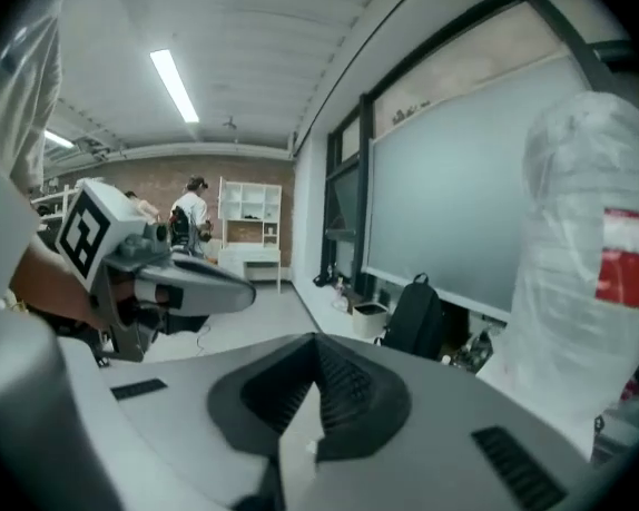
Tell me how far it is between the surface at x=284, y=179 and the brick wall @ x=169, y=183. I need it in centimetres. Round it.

230 centimetres

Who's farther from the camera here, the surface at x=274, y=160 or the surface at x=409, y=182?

the surface at x=274, y=160

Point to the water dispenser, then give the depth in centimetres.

can't see any water dispenser

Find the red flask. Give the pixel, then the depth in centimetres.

not in frame

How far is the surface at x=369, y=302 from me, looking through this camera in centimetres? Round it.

129 centimetres

